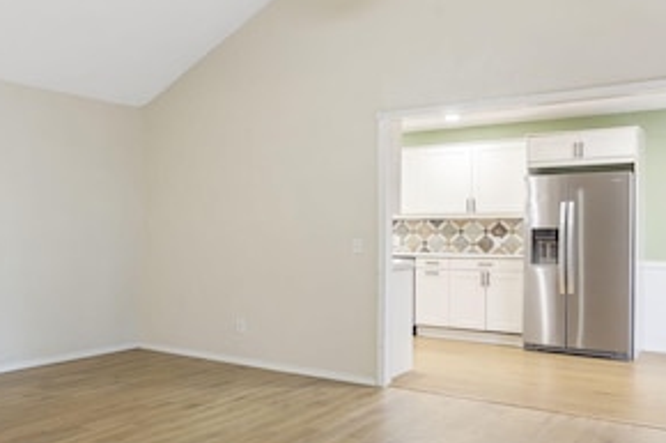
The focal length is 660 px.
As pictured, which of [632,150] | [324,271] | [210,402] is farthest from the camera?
[632,150]

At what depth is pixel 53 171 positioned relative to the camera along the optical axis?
5.76 m

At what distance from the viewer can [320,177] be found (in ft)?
18.7

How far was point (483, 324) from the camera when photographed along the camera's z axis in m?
7.87

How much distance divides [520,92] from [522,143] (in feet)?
9.12

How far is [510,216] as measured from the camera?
25.8ft

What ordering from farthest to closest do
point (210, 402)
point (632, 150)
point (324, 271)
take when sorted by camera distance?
point (632, 150) → point (324, 271) → point (210, 402)

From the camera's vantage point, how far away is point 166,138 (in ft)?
21.6

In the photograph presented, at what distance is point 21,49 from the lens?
5.02 meters

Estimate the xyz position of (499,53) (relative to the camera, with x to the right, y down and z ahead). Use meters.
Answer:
(1.11, -1.18, 5.10)

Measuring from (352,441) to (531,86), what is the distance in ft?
8.99

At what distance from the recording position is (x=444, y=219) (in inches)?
331

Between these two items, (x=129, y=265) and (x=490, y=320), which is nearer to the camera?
(x=129, y=265)

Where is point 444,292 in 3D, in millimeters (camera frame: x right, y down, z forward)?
(1195, 831, 8102)

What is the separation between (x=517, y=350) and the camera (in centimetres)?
747

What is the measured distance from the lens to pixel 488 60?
16.8 ft

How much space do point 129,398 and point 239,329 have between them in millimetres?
1585

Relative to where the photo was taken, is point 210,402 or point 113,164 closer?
point 210,402

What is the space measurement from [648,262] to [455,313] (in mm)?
1923

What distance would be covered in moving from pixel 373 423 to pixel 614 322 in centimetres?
357

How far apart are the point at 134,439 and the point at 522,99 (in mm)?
3483

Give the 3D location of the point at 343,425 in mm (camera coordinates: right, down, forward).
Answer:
(33, 1299, 4294)

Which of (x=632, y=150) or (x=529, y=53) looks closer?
(x=529, y=53)
